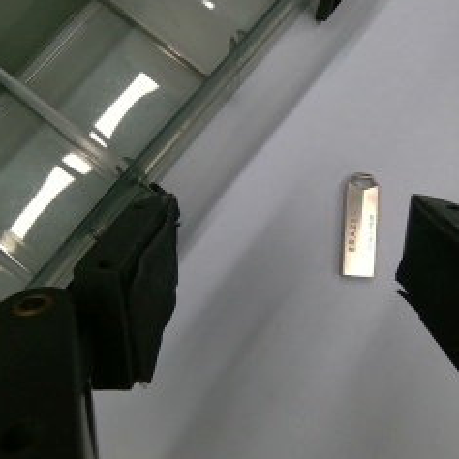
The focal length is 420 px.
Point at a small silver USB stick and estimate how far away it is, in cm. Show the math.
Position in the image: (359, 229)
Endpoints: (356, 275), (363, 172)
Apparent span = √((363 - 356)² + (275 - 172)²) = 103 px
Actual span ≈ 3.9 cm
Depth = focal length · actual span / apparent span = 420 · 3.9 / 103 = 15.9 cm
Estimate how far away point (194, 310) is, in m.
0.15
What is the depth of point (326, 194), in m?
0.16
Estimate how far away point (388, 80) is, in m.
0.17
